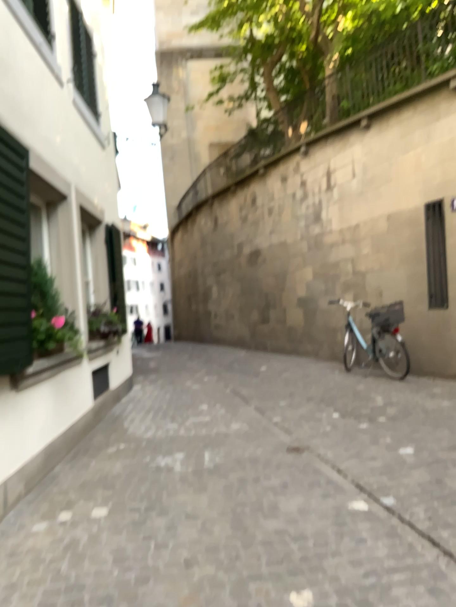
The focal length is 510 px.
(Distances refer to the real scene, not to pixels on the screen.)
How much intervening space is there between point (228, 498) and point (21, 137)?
2676 mm

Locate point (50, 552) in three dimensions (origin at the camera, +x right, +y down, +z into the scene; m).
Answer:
(-0.89, 1.29, 2.60)

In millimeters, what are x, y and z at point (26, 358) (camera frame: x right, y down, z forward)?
(-1245, 380, 3189)

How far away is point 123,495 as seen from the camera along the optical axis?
3.19m

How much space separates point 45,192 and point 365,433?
3433mm

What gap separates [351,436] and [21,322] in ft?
8.61

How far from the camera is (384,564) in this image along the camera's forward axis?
94.2 inches

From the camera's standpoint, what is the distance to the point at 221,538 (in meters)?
2.65

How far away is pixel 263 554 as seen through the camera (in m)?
2.48

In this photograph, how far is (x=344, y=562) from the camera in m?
2.41

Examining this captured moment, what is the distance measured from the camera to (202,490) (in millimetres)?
3264

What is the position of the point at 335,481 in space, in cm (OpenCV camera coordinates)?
(72, 123, 343)

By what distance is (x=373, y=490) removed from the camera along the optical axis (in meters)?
3.21

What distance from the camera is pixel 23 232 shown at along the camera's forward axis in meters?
3.15

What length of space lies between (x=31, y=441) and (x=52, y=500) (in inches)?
18.7

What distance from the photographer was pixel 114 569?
7.82 ft
